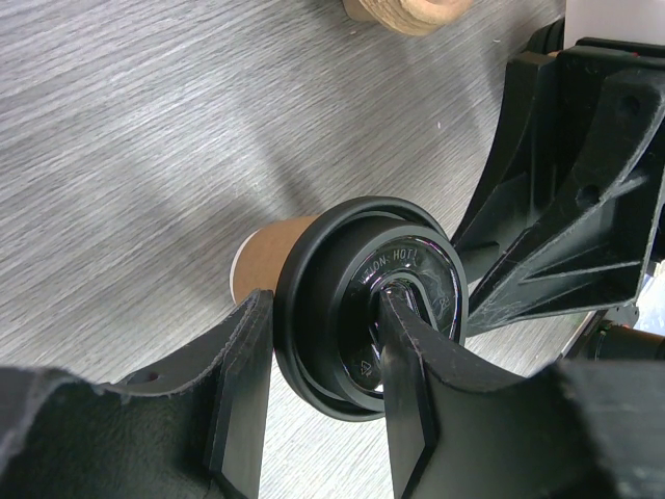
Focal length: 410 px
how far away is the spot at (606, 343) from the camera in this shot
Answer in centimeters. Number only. 44.6
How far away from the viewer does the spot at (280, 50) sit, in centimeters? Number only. 22.1
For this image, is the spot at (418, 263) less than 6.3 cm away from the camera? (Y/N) N
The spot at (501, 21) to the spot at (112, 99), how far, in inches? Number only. 11.6
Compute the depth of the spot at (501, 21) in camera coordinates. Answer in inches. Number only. 12.7
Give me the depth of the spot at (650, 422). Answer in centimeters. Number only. 3.1
